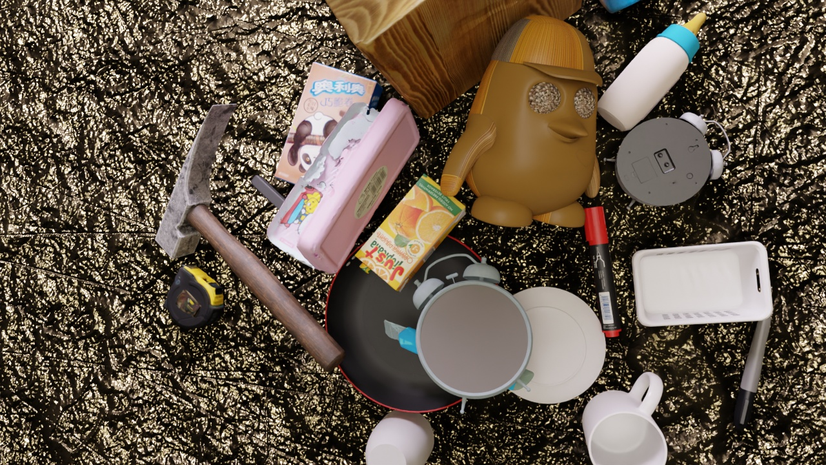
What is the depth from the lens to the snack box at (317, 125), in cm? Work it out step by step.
Opposite edges: (334, 68), (294, 183)
Physical size parallel to the image plane ≈ 15.1 cm
Apparent size = √((334 − 294)² + (183 − 68)²) = 122 px
Focal length ≈ 590 px
Distance from the camera = focal length × physical size ÷ apparent size = 590 × 15.1 ÷ 122 = 73.0 cm
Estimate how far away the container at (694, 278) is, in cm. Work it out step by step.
Opposite edges: (635, 291), (770, 280)
Physical size parallel to the image plane ≈ 14.5 cm
Apparent size = √((770 − 635)² + (291 − 280)²) = 135 px
Distance from the camera = focal length × physical size ÷ apparent size = 590 × 14.5 ÷ 135 = 63.4 cm
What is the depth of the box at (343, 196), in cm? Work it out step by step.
Opposite edges: (396, 99), (296, 259)
Physical size parallel to the image plane ≈ 21.0 cm
Apparent size = √((396 − 296)² + (259 − 99)²) = 189 px
Distance from the camera = focal length × physical size ÷ apparent size = 590 × 21.0 ÷ 189 = 65.6 cm
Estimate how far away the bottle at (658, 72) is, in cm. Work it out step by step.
Opposite edges: (705, 13), (609, 122)
Physical size parallel to the image plane ≈ 15.8 cm
Apparent size = √((705 − 609)² + (122 − 13)²) = 145 px
Distance from the camera = focal length × physical size ÷ apparent size = 590 × 15.8 ÷ 145 = 64.3 cm
